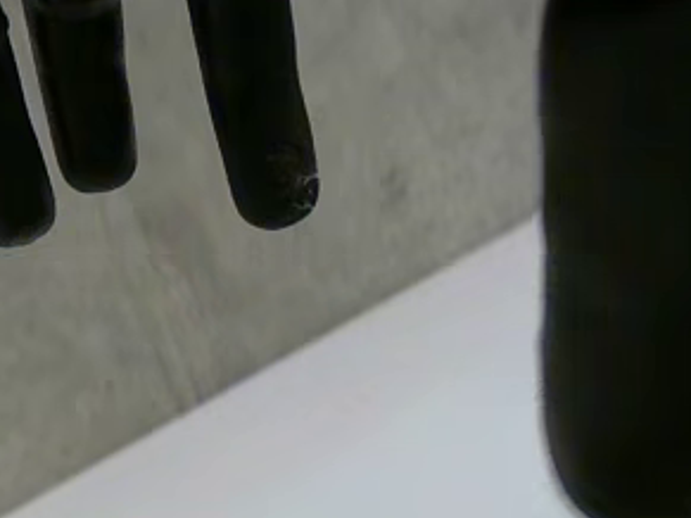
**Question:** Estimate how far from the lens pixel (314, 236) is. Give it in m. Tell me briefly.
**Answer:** The camera is separated from pixel (314, 236) by 0.642 meters.

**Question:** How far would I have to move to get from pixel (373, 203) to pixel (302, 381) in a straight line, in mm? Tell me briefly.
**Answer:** The 3D distance between pixel (373, 203) and pixel (302, 381) comes to 169 millimeters.

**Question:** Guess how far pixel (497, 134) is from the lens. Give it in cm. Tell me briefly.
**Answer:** Pixel (497, 134) lies at roughly 76.0 centimeters from the camera.

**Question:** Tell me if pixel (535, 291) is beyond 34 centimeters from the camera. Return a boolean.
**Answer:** true

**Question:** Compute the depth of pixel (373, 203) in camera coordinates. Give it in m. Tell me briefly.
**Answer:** Pixel (373, 203) lies at roughly 0.677 meters from the camera.

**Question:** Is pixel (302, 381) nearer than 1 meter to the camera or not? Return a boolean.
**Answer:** true

